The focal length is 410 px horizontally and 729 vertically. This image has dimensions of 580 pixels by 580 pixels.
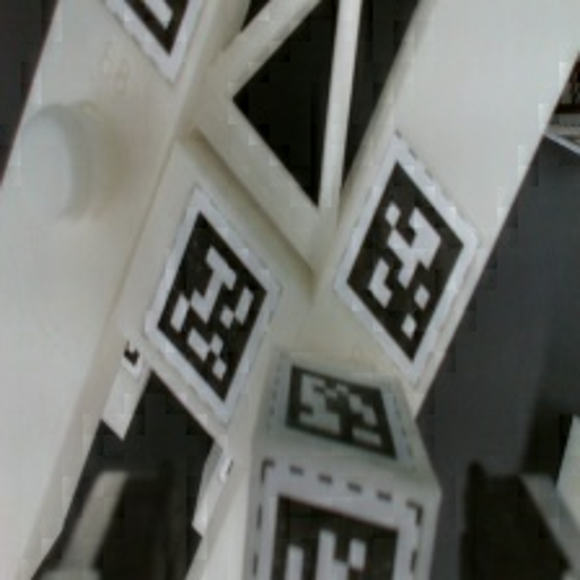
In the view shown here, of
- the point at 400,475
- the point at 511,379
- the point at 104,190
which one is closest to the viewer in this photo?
the point at 400,475

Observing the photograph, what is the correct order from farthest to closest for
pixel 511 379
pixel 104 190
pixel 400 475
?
pixel 511 379 > pixel 104 190 > pixel 400 475

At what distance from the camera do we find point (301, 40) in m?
0.184

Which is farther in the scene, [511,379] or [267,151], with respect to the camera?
[511,379]

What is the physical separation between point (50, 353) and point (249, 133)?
57mm

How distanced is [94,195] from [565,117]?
0.580 feet

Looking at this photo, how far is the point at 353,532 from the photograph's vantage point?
0.224 ft

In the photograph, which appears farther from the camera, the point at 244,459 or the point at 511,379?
the point at 511,379

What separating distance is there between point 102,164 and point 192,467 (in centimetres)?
14.2

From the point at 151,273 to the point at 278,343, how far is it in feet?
0.105

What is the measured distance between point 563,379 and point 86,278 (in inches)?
8.29

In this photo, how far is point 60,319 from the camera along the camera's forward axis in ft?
0.323

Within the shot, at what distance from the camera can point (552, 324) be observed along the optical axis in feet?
0.651

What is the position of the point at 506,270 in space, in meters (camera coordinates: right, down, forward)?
(0.101, -0.004, 0.196)

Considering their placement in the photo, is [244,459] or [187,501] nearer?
[244,459]

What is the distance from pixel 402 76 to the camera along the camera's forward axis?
3.78 inches

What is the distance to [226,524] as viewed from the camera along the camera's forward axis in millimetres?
105

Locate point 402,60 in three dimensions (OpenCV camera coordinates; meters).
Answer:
(0.027, -0.032, 0.103)

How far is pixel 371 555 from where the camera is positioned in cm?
6.9

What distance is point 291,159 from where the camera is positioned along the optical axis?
0.630ft

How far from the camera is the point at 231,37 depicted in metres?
0.113

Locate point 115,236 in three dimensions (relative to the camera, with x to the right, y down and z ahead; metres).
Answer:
(-0.042, -0.006, 0.097)

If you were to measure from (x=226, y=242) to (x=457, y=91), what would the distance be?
5.7 cm
